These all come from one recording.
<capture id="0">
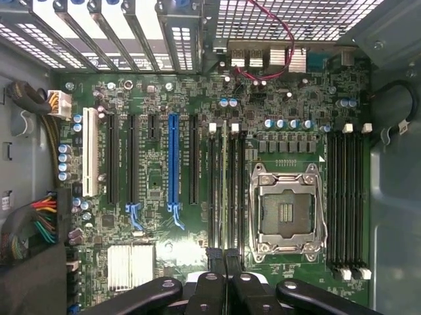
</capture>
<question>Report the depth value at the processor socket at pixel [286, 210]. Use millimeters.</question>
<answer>270 mm</answer>
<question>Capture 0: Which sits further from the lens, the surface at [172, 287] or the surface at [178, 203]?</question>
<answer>the surface at [178, 203]</answer>
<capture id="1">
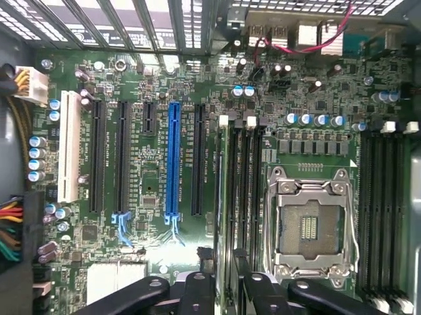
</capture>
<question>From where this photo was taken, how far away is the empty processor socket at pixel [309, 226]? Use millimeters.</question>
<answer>221 mm</answer>
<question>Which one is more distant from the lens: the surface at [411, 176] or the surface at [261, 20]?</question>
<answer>the surface at [411, 176]</answer>
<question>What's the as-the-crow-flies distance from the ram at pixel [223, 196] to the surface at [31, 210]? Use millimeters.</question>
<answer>145 mm</answer>
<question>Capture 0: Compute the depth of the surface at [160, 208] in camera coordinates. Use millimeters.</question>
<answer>267 mm</answer>
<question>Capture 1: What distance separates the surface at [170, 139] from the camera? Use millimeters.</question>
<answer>211 mm</answer>
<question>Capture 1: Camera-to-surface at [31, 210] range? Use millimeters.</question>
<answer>193 mm</answer>
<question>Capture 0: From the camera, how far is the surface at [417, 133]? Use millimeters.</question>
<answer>221 mm</answer>
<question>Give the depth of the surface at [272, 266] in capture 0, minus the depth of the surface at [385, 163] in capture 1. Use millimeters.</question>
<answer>49 mm</answer>
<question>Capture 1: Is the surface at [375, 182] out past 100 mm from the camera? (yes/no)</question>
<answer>yes</answer>
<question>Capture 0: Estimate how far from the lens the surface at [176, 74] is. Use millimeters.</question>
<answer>268 mm</answer>
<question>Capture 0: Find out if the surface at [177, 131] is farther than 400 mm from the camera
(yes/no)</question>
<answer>no</answer>
